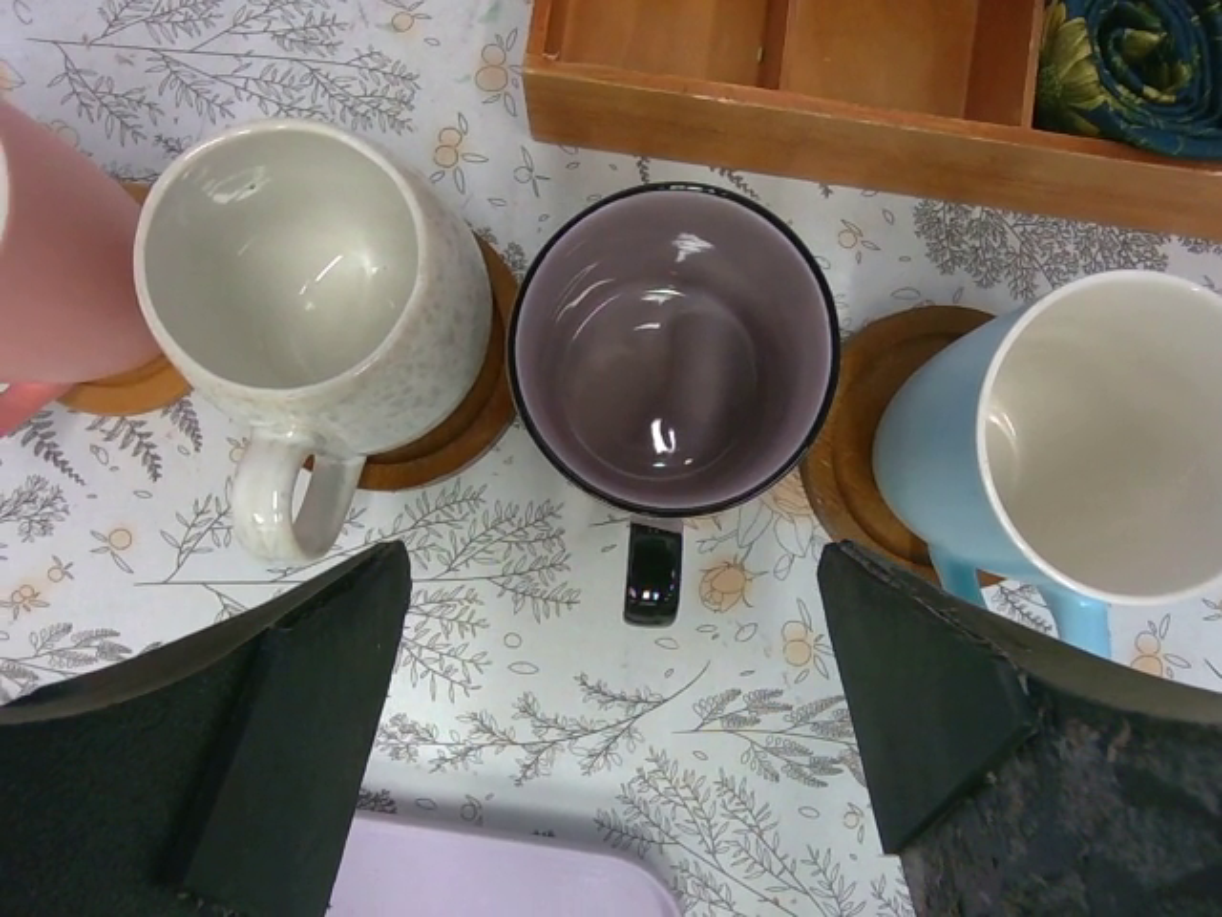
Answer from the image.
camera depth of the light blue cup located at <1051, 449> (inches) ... 10
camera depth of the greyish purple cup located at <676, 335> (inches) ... 11
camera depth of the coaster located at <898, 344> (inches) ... 11
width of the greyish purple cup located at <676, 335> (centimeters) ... 9
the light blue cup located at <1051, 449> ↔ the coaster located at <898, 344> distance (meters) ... 0.07
